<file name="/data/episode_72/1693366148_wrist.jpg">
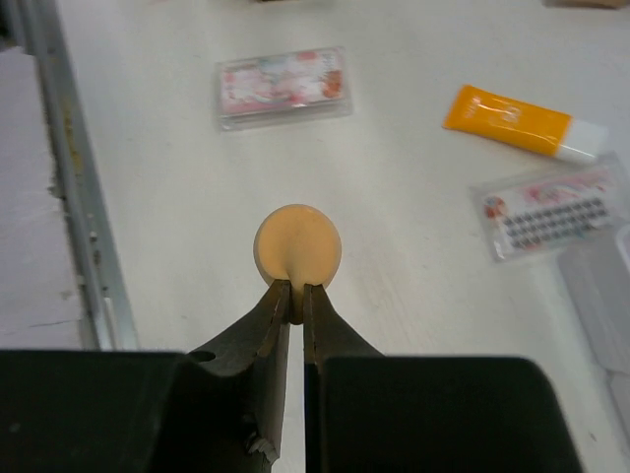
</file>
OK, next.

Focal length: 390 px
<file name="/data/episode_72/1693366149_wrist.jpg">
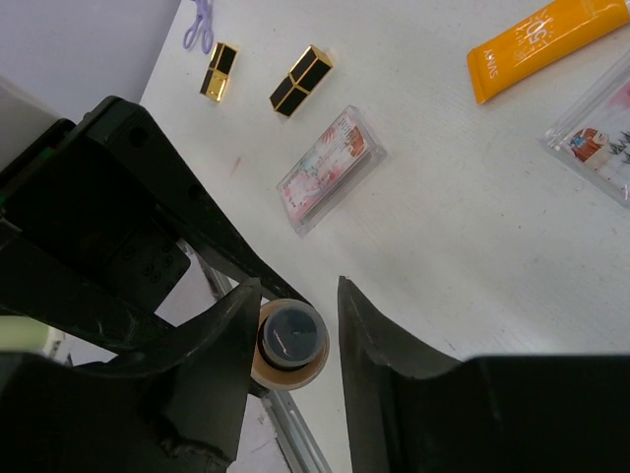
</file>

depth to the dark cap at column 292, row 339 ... 14.6 cm
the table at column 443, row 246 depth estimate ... 28.5 cm
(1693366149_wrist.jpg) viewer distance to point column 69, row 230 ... 15.0 cm
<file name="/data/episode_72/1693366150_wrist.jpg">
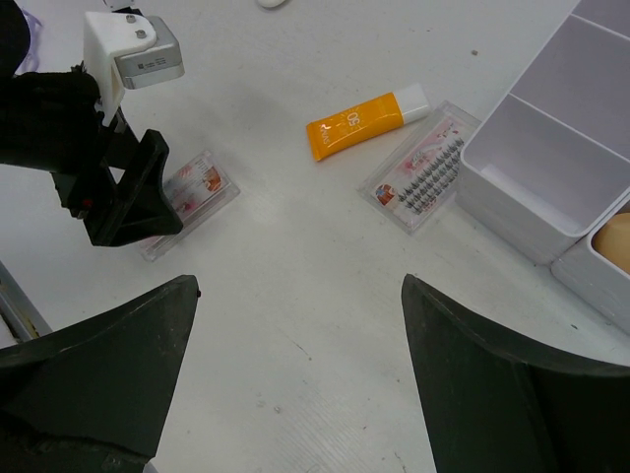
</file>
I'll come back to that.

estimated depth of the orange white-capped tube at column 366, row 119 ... 36.0 cm
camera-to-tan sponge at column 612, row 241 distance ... 22.8 cm
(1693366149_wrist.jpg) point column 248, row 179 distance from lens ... 47.1 cm
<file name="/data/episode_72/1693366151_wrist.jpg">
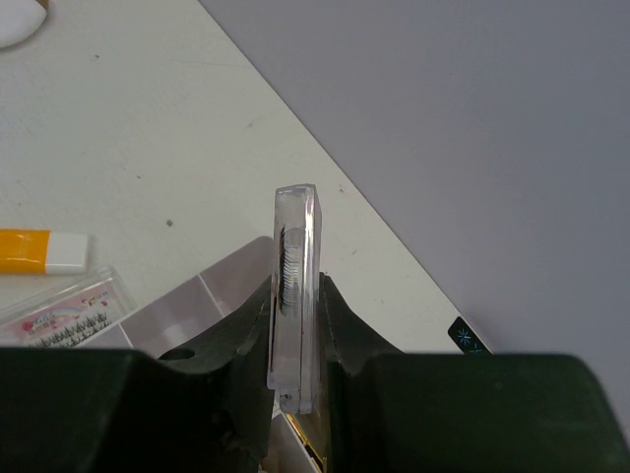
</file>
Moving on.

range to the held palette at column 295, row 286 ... 11.6 cm
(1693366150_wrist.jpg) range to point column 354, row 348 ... 31.5 cm
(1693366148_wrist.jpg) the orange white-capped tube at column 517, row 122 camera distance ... 30.8 cm
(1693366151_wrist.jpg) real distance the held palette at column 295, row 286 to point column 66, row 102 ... 38.2 cm
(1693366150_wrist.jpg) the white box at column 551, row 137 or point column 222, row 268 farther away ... point column 222, row 268
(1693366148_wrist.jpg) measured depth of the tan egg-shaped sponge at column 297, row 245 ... 13.8 cm
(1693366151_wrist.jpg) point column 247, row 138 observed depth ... 44.9 cm
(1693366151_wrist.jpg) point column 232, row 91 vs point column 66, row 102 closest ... point column 66, row 102
